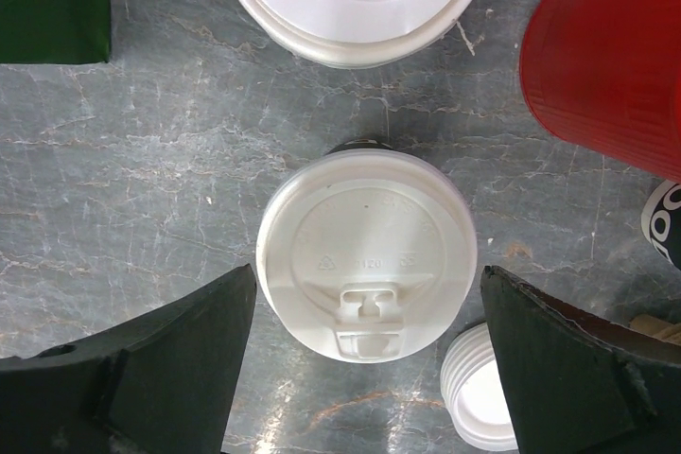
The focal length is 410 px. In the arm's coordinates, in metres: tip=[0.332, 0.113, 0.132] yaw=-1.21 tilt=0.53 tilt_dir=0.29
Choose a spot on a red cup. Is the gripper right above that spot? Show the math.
Red cup: at (637, 66)
Spot straight below the gripper: (366, 264)
Error right in the image ≈ 0.092 m
Error up in the image ≈ 0.071 m
Image right, in the arm's axes = (cos(yaw), sin(yaw)) = (cos(-1.21), sin(-1.21)) = (0.353, -0.936)
Image up, in the arm's axes = (-sin(yaw), cos(yaw)) = (0.936, 0.353)
Move = error right · image right + error up · image up = 0.092 · (0.353, -0.936) + 0.071 · (0.936, 0.353) = (0.099, -0.061) m
Target = tip + move = (0.332, 0.113) + (0.099, -0.061) = (0.431, 0.052) m
Length of the move = √(0.099² + (-0.061)²) = 0.116 m
Lined up (within 0.02 m)? 0.116 ≥ 0.02, so no
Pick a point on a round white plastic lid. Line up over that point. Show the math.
Round white plastic lid: at (366, 241)
Spot straight below the gripper: (366, 264)
Error right in the image ≈ 0.000 m
Error up in the image ≈ 0.009 m
Image right, in the arm's axes = (cos(yaw), sin(yaw)) = (cos(-1.21), sin(-1.21)) = (0.353, -0.936)
Image up, in the arm's axes = (-sin(yaw), cos(yaw)) = (0.936, 0.353)
Move = error right · image right + error up · image up = 0.000 · (0.353, -0.936) + 0.009 · (0.936, 0.353) = (0.008, 0.003) m
Target = tip + move = (0.332, 0.113) + (0.008, 0.003) = (0.340, 0.116) m
Length of the move = √(0.008² + 0.003²) = 0.009 m
Lined up to begin with (within 0.02 m)? 0.009 < 0.02, so yes
